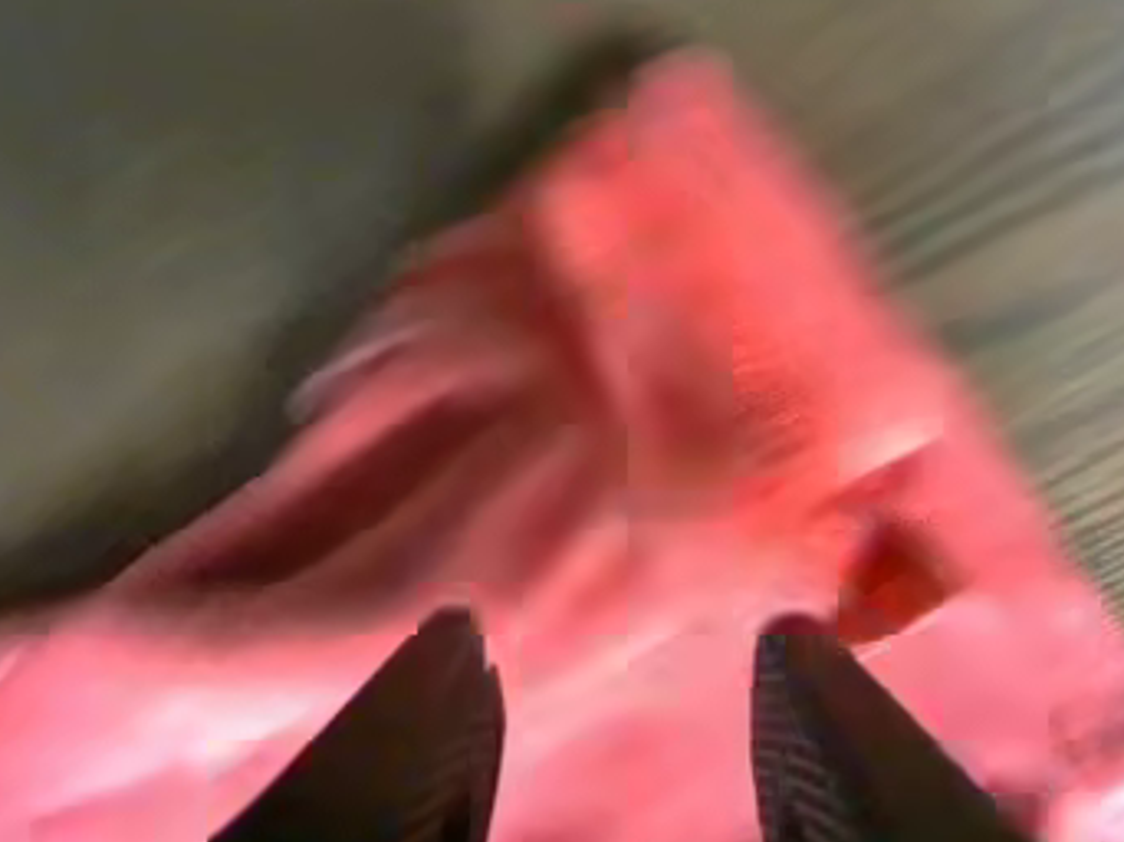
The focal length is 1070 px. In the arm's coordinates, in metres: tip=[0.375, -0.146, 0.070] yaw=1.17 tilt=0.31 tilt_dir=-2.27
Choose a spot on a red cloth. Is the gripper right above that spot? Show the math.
Red cloth: at (764, 495)
Where the gripper would land: (758, 362)
Offset right in the picture ~ 0.003 m
Offset up in the picture ~ -0.020 m
Picture right, in the arm's axes = (cos(yaw), sin(yaw)) = (cos(1.17), sin(1.17)) = (0.390, 0.921)
Picture up, in the arm's axes = (-sin(yaw), cos(yaw)) = (-0.921, 0.390)
Move = offset right * picture right + offset up * picture up = 0.003 * (0.390, 0.921) + (-0.020) * (-0.921, 0.390) = (0.020, -0.005) m
New position = tip + move = (0.375, -0.146) + (0.020, -0.005) = (0.395, -0.151) m
Length of the move = sqrt(0.020**2 + (-0.005)**2) = 0.021 m
Lined up (within 0.02 m)? 0.021 >= 0.02, so no
